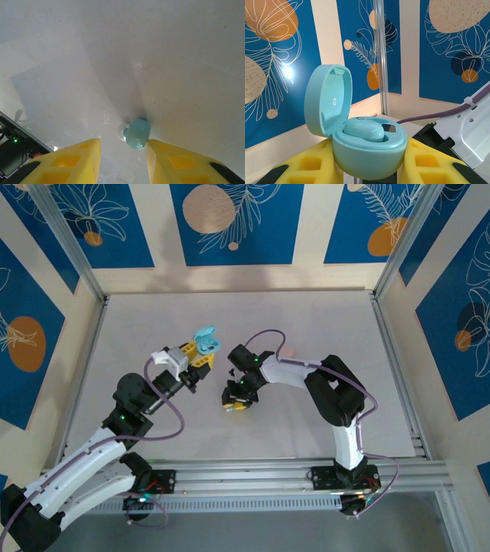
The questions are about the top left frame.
Operator: Give me the direct distance from the tabletop at [172, 57] to the spot at [162, 54].
Robot: 0.4 cm
Operator: Which is at a greater distance from the camera, the earbud at [137, 133] or the tabletop at [172, 57]?
Robot: the earbud
Operator: From the camera's point of view, which is nearer: the spot at [65, 52] or the spot at [162, 54]?
Robot: the spot at [162, 54]
Operator: The spot at [156, 47] — depth?
Robot: 6.6 cm
Operator: Estimate the real-world distance between the earbud at [137, 133] and the spot at [94, 34].
Robot: 6.1 cm
Operator: What's the range from the camera to the spot at [142, 36]?
Robot: 6.7 cm
Operator: Find the real distance, not the image one, between the spot at [156, 47] and the spot at [65, 52].
Robot: 6.5 cm
Operator: What distance is there between the spot at [193, 144] and the spot at [122, 62]?
Robot: 6.0 cm
